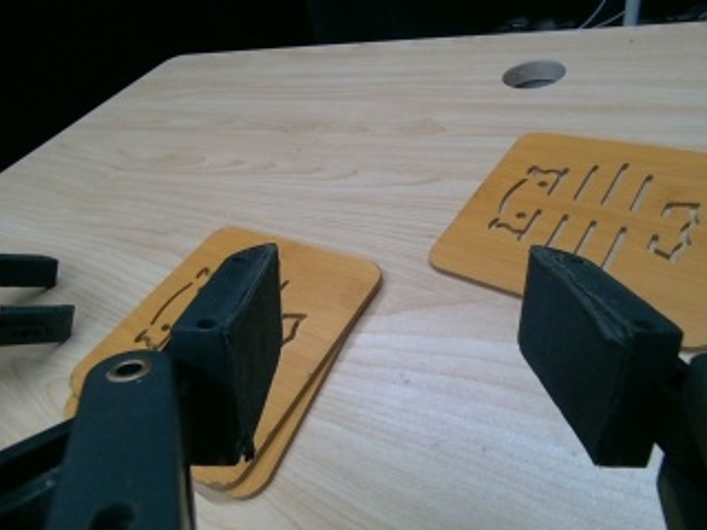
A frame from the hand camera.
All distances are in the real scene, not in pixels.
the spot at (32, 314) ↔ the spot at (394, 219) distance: 22.7 centimeters.
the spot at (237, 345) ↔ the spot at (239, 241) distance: 25.5 centimeters.
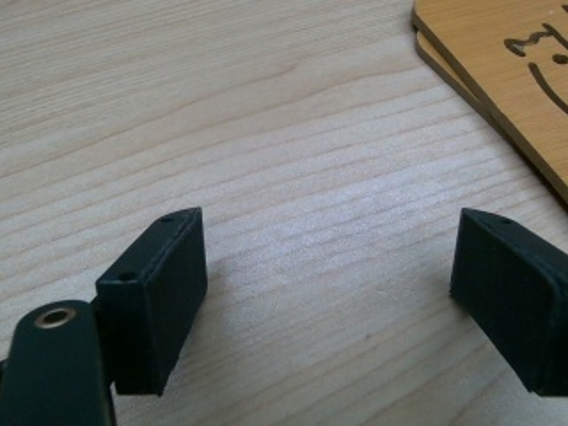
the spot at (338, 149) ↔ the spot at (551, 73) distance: 8.2 centimeters.
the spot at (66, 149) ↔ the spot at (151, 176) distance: 3.3 centimeters.
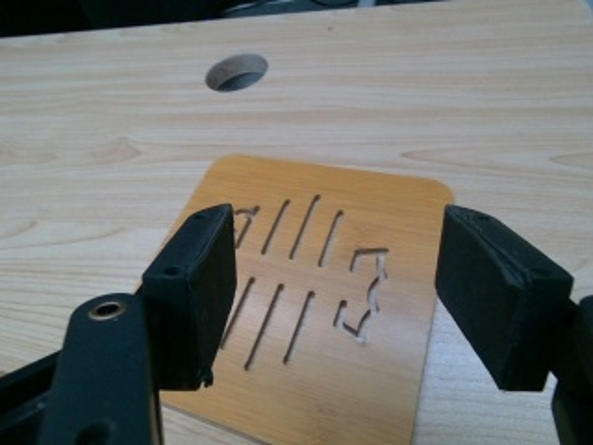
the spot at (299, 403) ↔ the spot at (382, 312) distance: 5.0 centimeters.
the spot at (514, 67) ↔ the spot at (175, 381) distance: 27.2 centimeters.
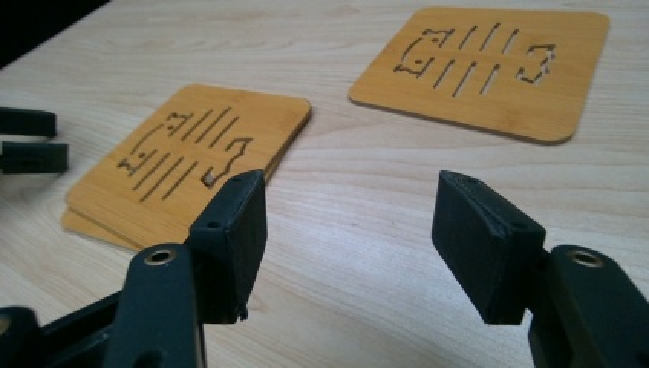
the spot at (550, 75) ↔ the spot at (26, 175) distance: 40.2 centimeters.
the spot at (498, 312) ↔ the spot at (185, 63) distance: 36.3 centimeters.
